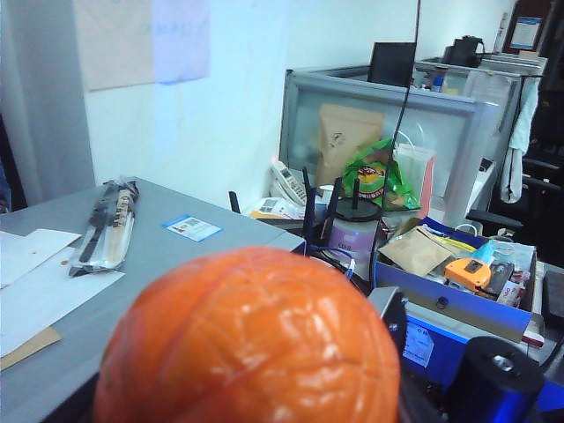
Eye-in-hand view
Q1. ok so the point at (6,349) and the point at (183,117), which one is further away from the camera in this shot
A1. The point at (183,117).

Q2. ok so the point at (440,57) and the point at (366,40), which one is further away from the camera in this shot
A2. The point at (440,57).

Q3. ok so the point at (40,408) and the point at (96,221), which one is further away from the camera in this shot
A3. The point at (96,221).

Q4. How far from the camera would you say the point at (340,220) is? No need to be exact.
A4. 97cm.

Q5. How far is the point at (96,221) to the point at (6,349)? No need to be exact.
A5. 20cm.

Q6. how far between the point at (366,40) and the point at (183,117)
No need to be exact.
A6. 133cm.

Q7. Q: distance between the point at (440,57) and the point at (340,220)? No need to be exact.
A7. 232cm.

